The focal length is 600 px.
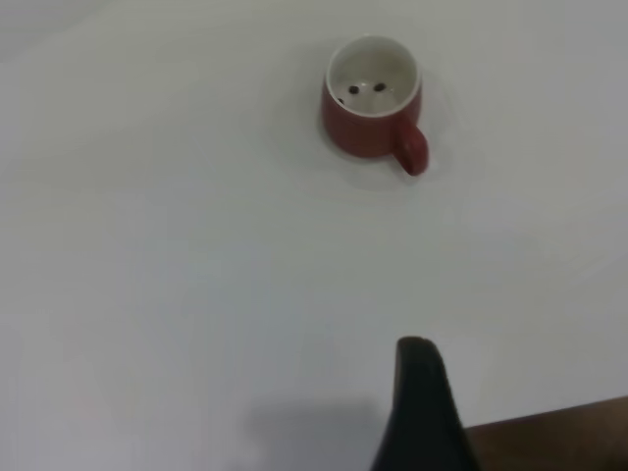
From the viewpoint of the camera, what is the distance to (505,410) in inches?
20.44

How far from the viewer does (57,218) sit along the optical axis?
22.69 inches

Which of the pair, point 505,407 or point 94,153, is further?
point 94,153

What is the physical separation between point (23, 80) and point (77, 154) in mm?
102

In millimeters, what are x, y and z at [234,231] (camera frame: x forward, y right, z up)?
(567, -82, 11)

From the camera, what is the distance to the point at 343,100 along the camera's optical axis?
1.838 feet

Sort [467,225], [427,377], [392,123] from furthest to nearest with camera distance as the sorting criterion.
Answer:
[467,225]
[392,123]
[427,377]

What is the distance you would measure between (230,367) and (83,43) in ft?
1.197

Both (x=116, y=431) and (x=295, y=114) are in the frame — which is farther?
(x=295, y=114)

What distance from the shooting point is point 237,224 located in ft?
1.865

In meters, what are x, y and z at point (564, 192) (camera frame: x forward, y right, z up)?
(0.564, 0.227, 0.047)

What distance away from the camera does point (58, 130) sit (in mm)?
599

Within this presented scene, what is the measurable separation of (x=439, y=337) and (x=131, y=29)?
435mm

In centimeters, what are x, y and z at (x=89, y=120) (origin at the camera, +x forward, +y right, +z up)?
(60.0, -22.9, 12.2)

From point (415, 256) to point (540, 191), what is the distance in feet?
0.435

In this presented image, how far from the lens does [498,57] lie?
0.601 meters

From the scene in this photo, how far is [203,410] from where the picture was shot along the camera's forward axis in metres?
0.528

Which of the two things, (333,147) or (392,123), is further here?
(333,147)

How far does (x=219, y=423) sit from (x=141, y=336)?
10.6 cm

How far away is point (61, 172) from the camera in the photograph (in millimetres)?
588

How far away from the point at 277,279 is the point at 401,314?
118mm

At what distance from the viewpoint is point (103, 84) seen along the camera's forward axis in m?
0.610

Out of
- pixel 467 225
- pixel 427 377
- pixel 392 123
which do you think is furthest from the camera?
pixel 467 225
